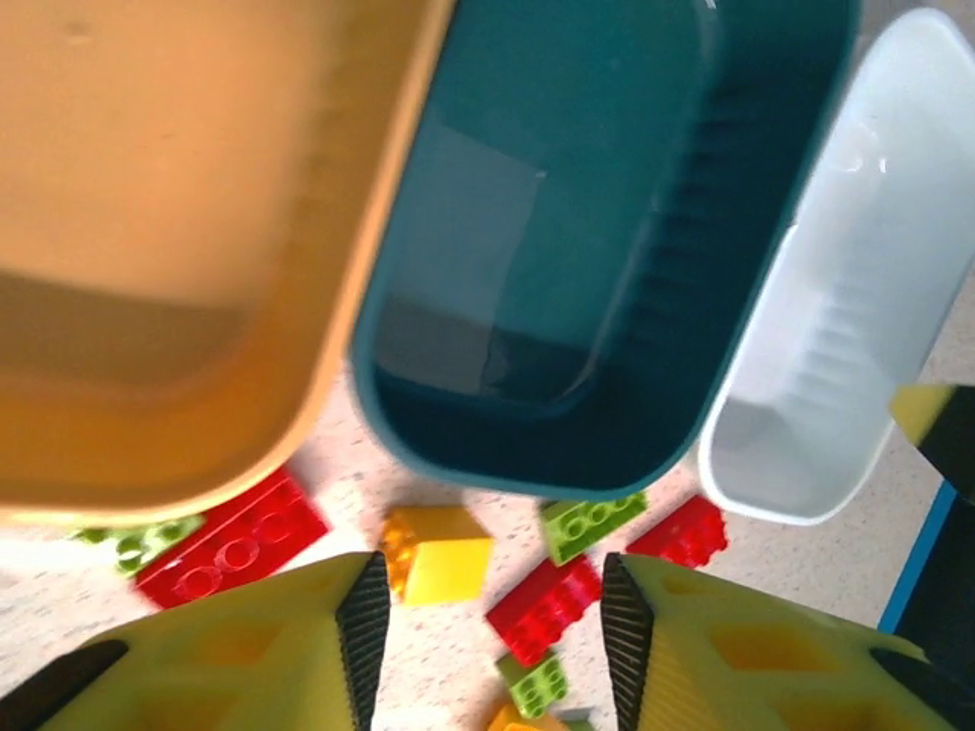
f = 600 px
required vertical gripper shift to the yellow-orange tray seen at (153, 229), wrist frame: 25 millimetres up
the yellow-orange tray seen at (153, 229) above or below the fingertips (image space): above
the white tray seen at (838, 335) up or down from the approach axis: down
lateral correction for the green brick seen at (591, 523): right
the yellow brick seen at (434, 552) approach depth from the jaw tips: 120 millimetres
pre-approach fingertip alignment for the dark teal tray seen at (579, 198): 37 millimetres right, 17 millimetres up
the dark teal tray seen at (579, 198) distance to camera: 270 millimetres
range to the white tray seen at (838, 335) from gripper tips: 361 millimetres
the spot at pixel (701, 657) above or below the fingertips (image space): below
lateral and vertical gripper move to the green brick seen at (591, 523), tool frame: 52 millimetres right, 151 millimetres down
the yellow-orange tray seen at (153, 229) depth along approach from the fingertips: 123 millimetres
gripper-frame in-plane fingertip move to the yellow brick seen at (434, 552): 26 millimetres left, 113 millimetres down
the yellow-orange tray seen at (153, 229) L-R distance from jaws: 114 millimetres left
